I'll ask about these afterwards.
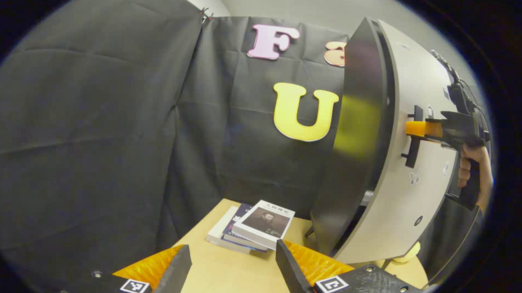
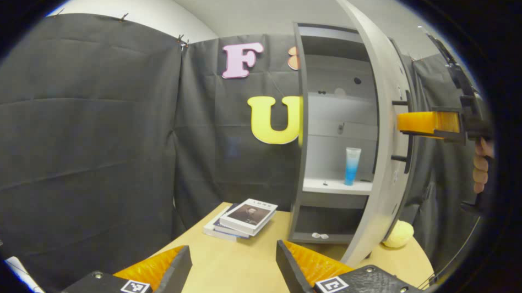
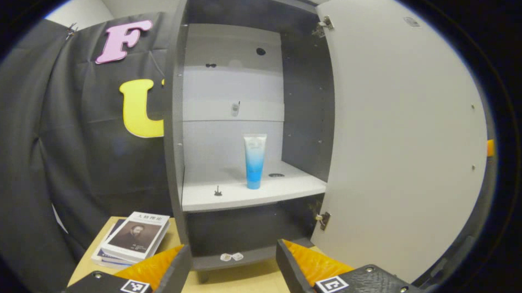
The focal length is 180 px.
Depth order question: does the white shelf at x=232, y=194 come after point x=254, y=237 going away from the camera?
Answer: No
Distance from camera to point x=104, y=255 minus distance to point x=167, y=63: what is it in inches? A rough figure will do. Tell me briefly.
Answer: by 2 inches
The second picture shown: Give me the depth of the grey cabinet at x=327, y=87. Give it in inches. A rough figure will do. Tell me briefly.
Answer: About 31 inches.
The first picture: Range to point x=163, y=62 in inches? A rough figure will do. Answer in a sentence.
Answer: I'd estimate 30 inches.
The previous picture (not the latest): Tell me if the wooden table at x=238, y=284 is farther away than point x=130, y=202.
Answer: No
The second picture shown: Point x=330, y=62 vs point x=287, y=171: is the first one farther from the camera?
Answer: No
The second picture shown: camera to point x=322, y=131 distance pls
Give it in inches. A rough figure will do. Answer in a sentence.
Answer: That's 32 inches.
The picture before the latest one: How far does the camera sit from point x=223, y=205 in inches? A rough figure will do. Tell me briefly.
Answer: Around 44 inches.
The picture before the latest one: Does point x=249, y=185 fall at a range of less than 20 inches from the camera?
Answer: No
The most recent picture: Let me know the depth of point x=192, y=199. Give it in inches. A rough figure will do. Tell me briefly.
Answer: 13 inches, roughly.
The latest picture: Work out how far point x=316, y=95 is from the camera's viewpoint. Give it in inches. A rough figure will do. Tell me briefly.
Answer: Looks like 19 inches.
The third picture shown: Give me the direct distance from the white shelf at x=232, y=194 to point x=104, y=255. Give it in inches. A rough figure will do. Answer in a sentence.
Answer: It comes to 22 inches.
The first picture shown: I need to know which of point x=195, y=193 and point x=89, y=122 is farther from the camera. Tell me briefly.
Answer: Farther: point x=195, y=193
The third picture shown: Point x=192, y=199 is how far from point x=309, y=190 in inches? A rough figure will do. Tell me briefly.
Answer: 11 inches or so.
